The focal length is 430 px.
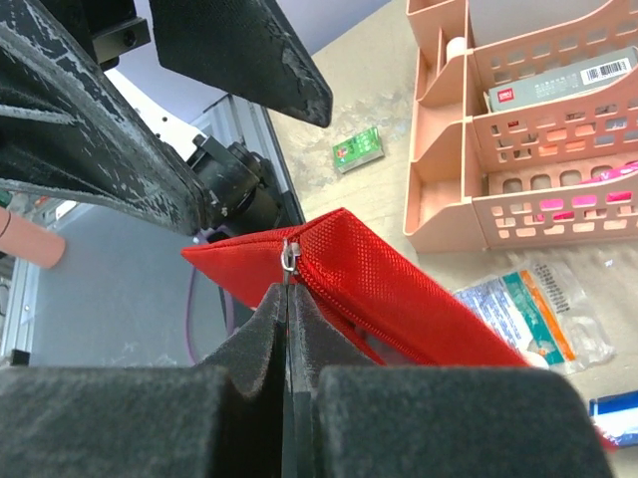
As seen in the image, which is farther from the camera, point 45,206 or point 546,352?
point 45,206

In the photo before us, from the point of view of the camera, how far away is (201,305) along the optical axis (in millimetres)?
538

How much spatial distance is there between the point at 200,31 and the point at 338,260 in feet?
0.299

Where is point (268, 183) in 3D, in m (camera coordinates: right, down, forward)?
(-0.066, -0.072, 0.563)

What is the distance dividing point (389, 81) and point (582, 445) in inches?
22.98

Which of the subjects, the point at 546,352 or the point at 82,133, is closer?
the point at 82,133

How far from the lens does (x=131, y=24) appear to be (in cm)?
16.0

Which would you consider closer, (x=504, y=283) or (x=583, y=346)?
(x=583, y=346)

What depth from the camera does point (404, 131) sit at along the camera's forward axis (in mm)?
518

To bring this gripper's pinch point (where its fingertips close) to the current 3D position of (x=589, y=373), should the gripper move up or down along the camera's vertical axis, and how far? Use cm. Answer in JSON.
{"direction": "down", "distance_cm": 8.3}

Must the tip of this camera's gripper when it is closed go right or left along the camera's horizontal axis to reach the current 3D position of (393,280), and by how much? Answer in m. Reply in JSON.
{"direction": "right", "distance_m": 0.037}

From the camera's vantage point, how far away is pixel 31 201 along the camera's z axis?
3.095 ft

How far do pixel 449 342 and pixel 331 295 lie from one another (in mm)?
54

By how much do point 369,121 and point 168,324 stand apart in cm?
36.4

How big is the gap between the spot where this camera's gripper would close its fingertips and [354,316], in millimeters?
26

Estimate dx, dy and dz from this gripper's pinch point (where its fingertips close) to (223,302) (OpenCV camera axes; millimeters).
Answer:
(-106, 60, 373)

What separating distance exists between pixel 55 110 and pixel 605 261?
0.397 m

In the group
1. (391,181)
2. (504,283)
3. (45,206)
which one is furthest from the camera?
(45,206)

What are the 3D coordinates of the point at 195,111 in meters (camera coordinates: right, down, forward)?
(-0.211, -0.219, 0.730)

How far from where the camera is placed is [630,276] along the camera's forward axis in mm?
348

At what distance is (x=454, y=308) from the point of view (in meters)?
0.164

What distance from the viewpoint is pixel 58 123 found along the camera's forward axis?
99mm

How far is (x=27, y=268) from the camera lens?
78.8cm

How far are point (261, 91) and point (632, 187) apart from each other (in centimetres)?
27.5

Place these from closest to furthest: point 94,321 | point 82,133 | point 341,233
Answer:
1. point 82,133
2. point 341,233
3. point 94,321

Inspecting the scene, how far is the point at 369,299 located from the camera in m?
0.153

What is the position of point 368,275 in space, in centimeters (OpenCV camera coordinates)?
(1.7, 1.3, 15.0)
